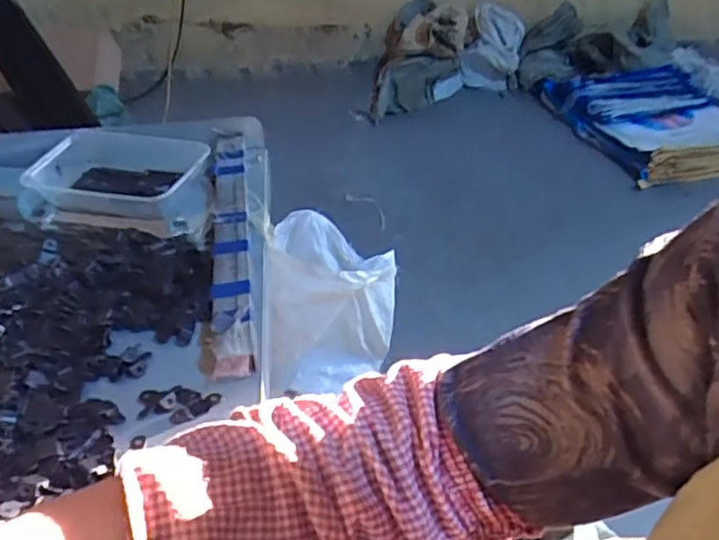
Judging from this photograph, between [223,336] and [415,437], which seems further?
[223,336]

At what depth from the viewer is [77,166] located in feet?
2.273

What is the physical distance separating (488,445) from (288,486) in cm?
10.4

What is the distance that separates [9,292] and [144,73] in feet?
7.694

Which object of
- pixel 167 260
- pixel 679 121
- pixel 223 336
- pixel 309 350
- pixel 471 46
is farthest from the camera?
pixel 471 46

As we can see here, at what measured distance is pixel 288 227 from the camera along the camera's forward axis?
1.267 metres

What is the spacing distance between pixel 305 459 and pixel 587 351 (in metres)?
0.153

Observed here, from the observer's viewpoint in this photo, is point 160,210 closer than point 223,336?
No

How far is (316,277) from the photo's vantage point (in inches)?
47.34

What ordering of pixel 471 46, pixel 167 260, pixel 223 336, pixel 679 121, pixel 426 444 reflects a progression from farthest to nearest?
pixel 471 46 → pixel 679 121 → pixel 167 260 → pixel 223 336 → pixel 426 444

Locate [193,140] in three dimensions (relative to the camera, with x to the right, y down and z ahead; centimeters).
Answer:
(-17.4, -13.6, 68.7)

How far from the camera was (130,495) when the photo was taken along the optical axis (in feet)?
1.025

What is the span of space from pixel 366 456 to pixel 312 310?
0.955 m

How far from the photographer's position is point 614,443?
0.303 metres

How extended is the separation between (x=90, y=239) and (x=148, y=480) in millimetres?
346

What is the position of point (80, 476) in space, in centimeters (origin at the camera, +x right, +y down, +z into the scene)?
(-17.1, 12.7, 40.2)

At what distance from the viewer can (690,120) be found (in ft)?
7.972

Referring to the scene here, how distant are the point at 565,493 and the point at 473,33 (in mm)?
2713

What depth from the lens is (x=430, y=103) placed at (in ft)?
8.585

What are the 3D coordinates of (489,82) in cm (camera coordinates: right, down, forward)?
(56.0, -80.5, 281.9)

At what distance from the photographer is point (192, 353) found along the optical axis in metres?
0.495

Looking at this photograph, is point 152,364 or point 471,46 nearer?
point 152,364

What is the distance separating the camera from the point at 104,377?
1.548 feet
